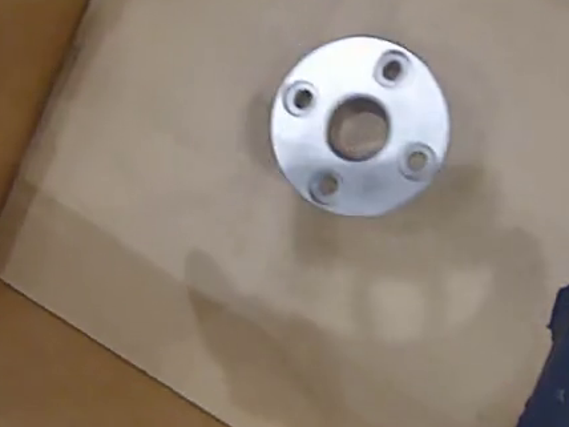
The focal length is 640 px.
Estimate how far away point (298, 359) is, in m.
0.24
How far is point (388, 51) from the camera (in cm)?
20.1
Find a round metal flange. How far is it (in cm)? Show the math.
Position in the image: (362, 111)
Opposite edges: (308, 55), (411, 199)
Size in pixels = sqrt((411 - 308)**2 + (199 - 55)**2) = 177 px
True size ~ 5.8 cm
Distance from the camera = focal length * true size / size in pixels = 640 * 5.8 / 177 = 21.0 cm
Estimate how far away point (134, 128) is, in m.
0.24
